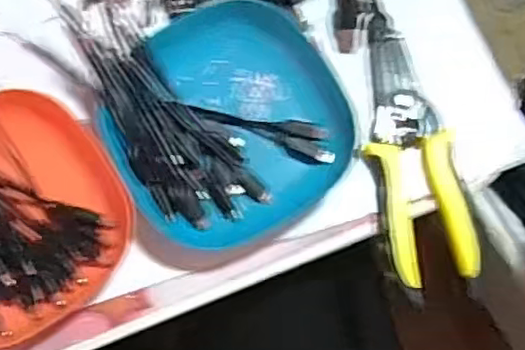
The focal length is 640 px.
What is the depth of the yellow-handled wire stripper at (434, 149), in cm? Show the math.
Edges: (398, 34), (459, 274)
Real size: about 15.4 cm
Size in pixels = sqrt((459 - 398)^2 + (274 - 34)^2) = 248 px
Depth = focal length * real size / size in pixels = 640 * 15.4 / 248 = 39.7 cm
